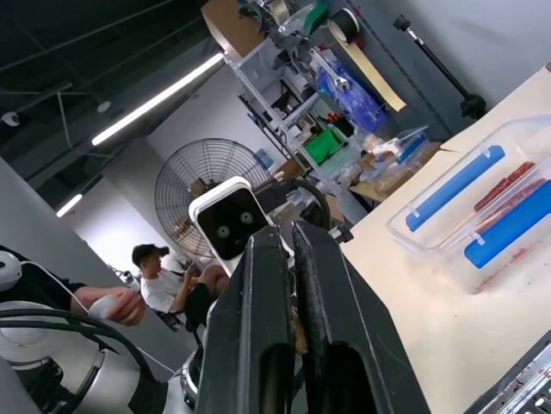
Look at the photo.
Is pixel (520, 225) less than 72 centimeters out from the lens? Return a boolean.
true
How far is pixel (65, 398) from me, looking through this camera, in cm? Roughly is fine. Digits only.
28
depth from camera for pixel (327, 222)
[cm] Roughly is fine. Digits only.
25
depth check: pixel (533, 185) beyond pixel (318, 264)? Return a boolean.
true
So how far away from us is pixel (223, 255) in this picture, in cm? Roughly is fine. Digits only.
23
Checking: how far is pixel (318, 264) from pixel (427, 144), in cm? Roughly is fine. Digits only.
121
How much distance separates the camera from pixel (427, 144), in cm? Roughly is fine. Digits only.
114
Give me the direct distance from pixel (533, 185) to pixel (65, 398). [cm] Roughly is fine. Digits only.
45
